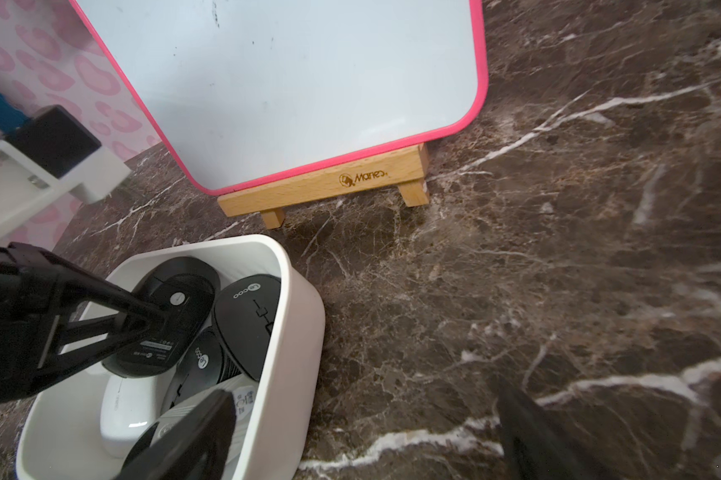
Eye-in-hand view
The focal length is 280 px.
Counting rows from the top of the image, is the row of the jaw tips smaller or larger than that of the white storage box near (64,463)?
The row number is smaller for the jaw tips.
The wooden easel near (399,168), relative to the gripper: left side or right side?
For the wooden easel near (399,168), it's right.
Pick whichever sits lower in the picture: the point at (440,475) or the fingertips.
In the picture, the point at (440,475) appears lower than the fingertips.
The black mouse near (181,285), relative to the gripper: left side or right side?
For the black mouse near (181,285), it's left.
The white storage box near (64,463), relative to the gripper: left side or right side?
For the white storage box near (64,463), it's left.
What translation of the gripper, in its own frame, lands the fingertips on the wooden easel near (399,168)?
You'd move 24mm to the right, 47mm up and 128mm forward.
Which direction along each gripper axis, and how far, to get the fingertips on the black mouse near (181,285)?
The TCP reaches the black mouse near (181,285) after a tool-frame translation of 143mm to the left, 37mm down and 122mm forward.
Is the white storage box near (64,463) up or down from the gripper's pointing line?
Move down.
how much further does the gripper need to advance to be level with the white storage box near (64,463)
About 54mm along the axis.
